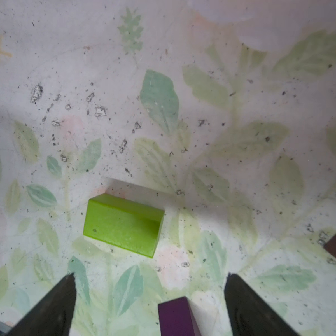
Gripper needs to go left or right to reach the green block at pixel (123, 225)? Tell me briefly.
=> Relative to the gripper, the green block at pixel (123, 225) is on the left.
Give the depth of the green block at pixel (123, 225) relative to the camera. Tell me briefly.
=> The z-distance from the camera to the green block at pixel (123, 225) is 147 millimetres.
